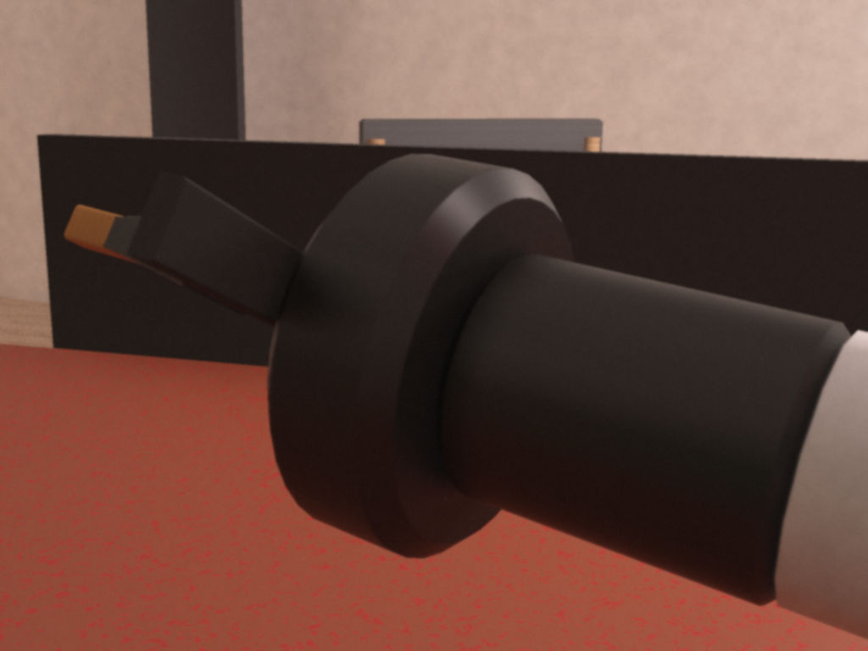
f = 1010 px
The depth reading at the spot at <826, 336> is 6.1 in.
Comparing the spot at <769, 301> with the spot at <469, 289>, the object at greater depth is the spot at <769, 301>.
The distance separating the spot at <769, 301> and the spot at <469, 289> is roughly 28.7 in.
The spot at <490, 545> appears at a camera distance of 21.1 in.
